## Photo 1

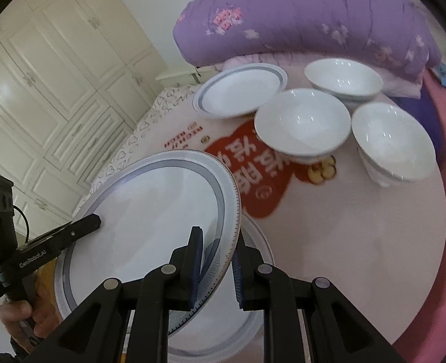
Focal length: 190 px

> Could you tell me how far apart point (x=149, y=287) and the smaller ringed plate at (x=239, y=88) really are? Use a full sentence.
As the crow flies, point (x=149, y=287) to the smaller ringed plate at (x=239, y=88) is 0.411 m.
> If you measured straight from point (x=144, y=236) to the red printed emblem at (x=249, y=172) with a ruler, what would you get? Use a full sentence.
Going straight from point (x=144, y=236) to the red printed emblem at (x=249, y=172) covers 0.159 m.
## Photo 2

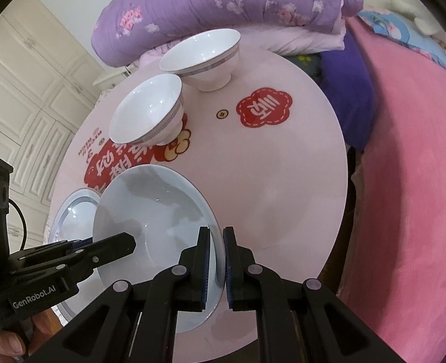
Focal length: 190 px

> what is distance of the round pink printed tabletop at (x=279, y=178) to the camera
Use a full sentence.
Looking through the camera, the round pink printed tabletop at (x=279, y=178) is about 0.184 m away.
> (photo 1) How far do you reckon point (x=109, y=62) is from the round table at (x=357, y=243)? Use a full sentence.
The distance of point (x=109, y=62) from the round table at (x=357, y=243) is about 2.032 m.
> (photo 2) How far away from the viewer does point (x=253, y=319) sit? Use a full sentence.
The distance from the camera to point (x=253, y=319) is 0.138 m.
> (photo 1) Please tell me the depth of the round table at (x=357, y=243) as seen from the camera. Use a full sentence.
In camera coordinates, the round table at (x=357, y=243) has a depth of 0.157 m.
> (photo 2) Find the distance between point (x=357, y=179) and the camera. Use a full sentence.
The estimated depth of point (x=357, y=179) from the camera is 0.539 m.
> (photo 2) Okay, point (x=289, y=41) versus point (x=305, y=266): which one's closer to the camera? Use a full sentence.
Between point (x=289, y=41) and point (x=305, y=266), the lens is nearest to point (x=305, y=266).
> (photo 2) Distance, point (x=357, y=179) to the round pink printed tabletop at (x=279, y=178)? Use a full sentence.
The round pink printed tabletop at (x=279, y=178) lies at a distance from point (x=357, y=179) of about 0.544 m.
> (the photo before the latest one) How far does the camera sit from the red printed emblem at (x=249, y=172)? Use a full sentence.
In camera coordinates, the red printed emblem at (x=249, y=172) has a depth of 0.258 m.
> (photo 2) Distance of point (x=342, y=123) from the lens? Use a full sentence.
Point (x=342, y=123) has a depth from the camera of 0.467 m.
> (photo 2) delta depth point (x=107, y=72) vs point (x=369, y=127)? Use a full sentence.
From the camera, point (x=107, y=72) is more distant than point (x=369, y=127) by 0.812 m.
